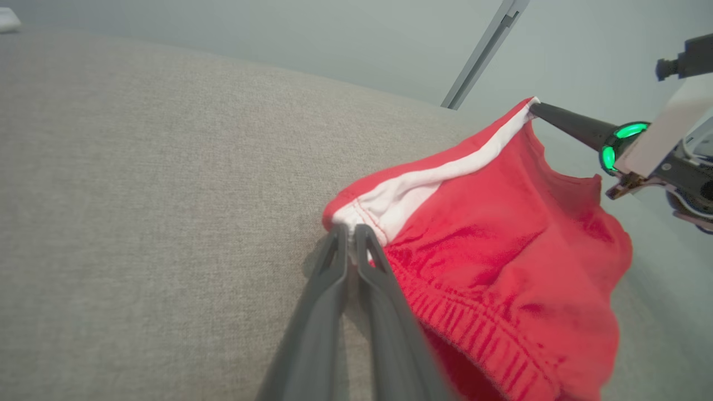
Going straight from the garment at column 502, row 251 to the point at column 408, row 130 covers 14.8 centimetres.
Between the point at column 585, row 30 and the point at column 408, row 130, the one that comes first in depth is the point at column 408, row 130.
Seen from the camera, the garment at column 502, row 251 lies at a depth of 17.7 centimetres.
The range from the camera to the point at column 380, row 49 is 57.0 centimetres.
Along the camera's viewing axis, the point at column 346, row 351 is 11.1 centimetres out.
